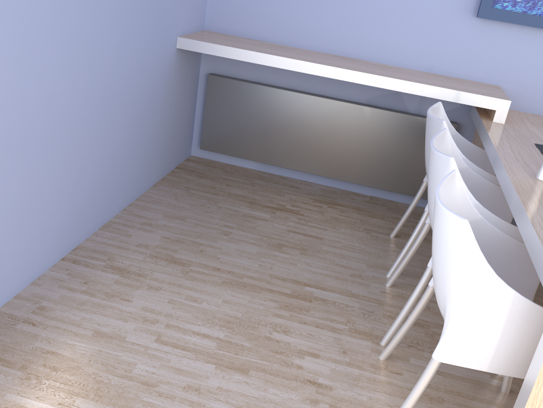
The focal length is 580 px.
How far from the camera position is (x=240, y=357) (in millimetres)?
2112

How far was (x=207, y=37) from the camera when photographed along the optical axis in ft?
11.2

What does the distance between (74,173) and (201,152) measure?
1.57 meters

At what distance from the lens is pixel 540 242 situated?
164 cm

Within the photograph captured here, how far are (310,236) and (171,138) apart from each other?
3.55 feet

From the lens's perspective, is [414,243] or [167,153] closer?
[414,243]

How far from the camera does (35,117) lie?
2096 millimetres

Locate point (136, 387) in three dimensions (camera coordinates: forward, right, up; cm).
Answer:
(189, -43, -59)

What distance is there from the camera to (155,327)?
2.20m

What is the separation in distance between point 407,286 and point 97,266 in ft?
4.68

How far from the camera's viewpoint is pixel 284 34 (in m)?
3.58

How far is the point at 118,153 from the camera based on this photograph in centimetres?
285

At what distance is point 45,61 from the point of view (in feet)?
6.81

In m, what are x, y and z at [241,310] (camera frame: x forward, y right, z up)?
(2.38, -0.12, -0.43)

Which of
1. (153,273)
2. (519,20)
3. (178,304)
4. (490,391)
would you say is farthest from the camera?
(519,20)

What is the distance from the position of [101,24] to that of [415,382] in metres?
1.87

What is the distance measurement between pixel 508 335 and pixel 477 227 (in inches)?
18.2

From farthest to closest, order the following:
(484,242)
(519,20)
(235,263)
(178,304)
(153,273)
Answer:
1. (519,20)
2. (235,263)
3. (153,273)
4. (178,304)
5. (484,242)

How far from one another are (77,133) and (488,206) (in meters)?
1.76

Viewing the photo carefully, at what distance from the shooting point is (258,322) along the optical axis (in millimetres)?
2328

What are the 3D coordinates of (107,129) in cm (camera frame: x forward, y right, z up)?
(267, -75, 34)

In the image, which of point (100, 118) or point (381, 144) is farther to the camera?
point (381, 144)

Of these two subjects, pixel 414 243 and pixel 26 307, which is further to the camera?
pixel 414 243
